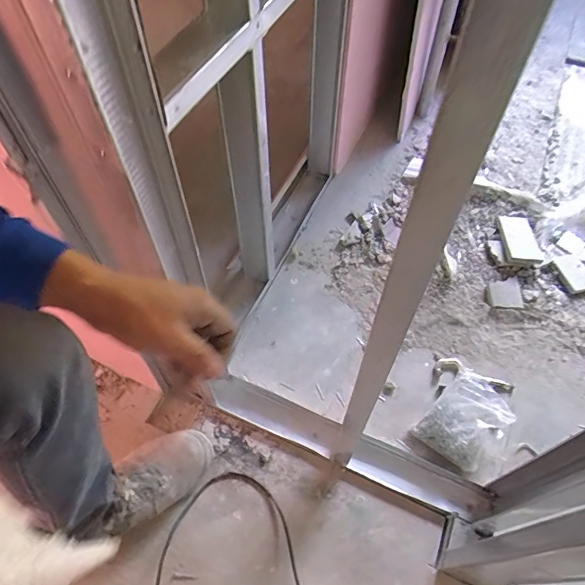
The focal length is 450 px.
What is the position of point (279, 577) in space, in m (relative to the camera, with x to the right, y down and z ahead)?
(-0.022, 0.492, 0.776)

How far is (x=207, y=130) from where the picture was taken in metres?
0.841

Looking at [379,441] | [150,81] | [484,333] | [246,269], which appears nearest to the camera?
[150,81]

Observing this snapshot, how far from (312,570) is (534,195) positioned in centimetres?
108.9

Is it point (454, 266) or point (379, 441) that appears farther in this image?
point (454, 266)

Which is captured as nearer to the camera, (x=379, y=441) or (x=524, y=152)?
(x=379, y=441)

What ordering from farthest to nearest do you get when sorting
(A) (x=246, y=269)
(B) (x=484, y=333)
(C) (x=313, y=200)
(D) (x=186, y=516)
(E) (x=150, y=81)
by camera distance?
(C) (x=313, y=200), (A) (x=246, y=269), (B) (x=484, y=333), (D) (x=186, y=516), (E) (x=150, y=81)

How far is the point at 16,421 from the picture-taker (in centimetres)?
45.1

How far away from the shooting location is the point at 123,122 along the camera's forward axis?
17.53 inches

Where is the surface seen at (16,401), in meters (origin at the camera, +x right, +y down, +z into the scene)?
(-0.272, 0.107, 0.443)

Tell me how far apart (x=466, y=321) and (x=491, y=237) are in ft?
0.857

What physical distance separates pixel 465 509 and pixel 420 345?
33.3 cm

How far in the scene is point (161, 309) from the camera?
366 mm

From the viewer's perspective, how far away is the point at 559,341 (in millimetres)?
1020

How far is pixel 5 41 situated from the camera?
1.187 ft

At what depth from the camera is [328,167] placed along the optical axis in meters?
1.284

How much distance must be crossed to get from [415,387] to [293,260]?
426 mm

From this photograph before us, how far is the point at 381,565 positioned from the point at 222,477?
0.321 m

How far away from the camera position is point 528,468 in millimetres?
718

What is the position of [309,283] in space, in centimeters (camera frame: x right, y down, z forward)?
(4.2, -2.3, 110.9)

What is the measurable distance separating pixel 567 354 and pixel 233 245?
31.08 inches

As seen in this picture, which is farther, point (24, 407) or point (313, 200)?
point (313, 200)

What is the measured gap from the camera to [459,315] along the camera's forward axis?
41.23 inches
